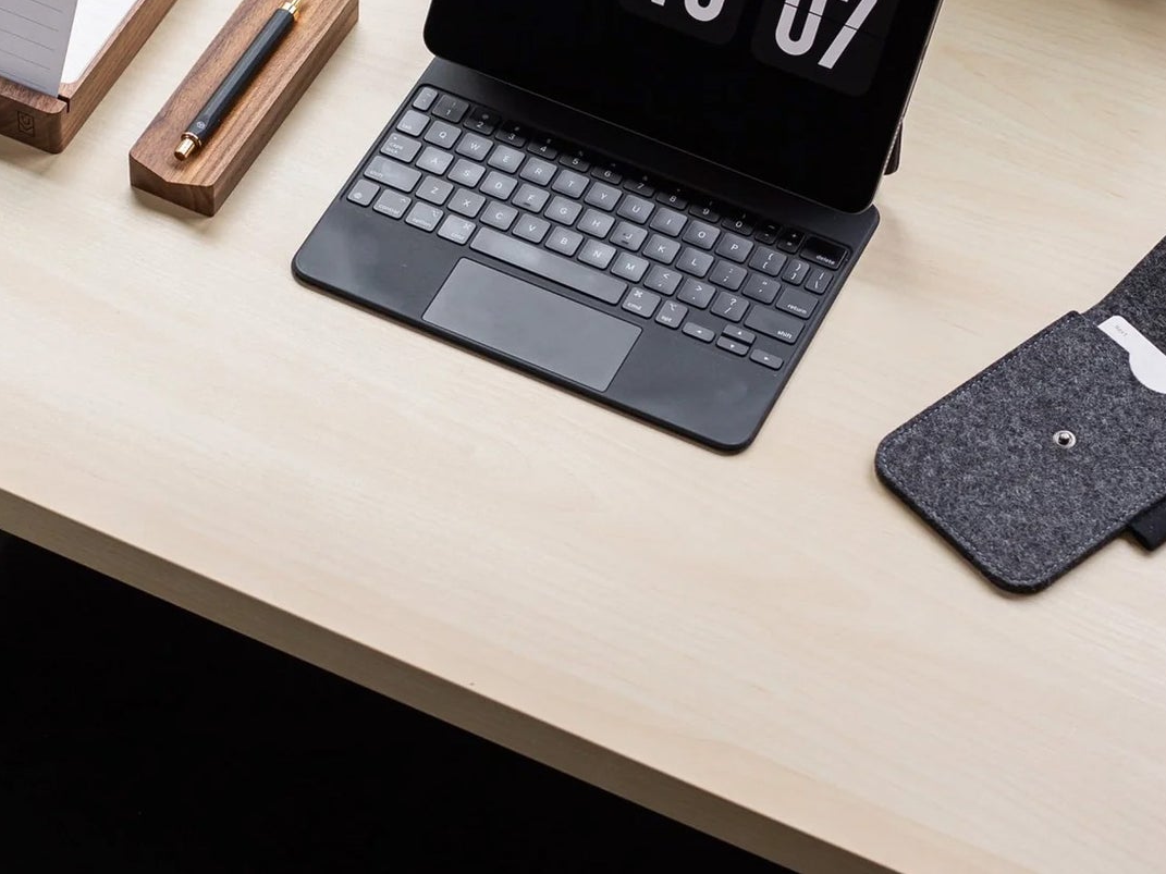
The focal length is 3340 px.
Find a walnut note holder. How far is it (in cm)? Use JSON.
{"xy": [73, 96], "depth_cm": 166.4}
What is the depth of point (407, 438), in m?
1.570
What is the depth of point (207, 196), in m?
1.643
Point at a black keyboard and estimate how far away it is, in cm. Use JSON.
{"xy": [600, 228], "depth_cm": 165.7}
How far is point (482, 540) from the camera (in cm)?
153.3
